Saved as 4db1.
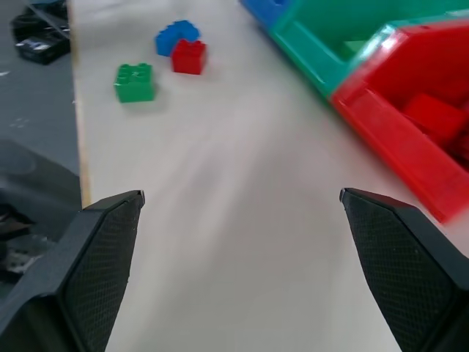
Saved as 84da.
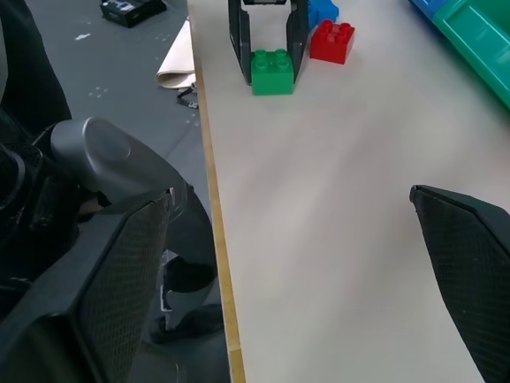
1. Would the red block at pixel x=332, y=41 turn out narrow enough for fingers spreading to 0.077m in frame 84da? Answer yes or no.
yes
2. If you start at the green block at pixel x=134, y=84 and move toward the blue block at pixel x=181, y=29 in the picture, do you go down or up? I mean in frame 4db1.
up
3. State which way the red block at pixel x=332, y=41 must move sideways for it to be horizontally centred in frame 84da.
left
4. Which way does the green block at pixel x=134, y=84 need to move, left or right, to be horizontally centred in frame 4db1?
right
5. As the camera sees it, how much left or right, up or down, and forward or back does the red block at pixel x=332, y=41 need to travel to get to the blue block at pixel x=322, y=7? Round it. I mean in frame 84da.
left by 0.00m, up by 0.05m and forward by 0.04m
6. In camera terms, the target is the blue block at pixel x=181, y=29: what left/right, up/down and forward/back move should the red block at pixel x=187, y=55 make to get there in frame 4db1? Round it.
left by 0.01m, up by 0.05m and forward by 0.05m
